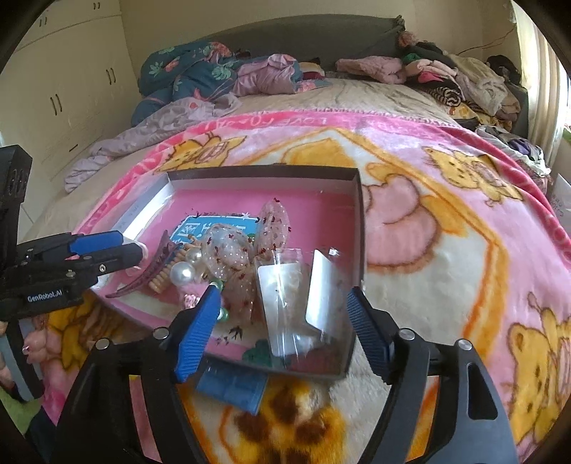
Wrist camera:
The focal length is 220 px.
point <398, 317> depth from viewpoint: 15.3 centimetres
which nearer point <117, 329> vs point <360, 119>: point <117, 329>
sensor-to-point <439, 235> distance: 20.0 centimetres
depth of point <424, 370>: 4.9 centimetres
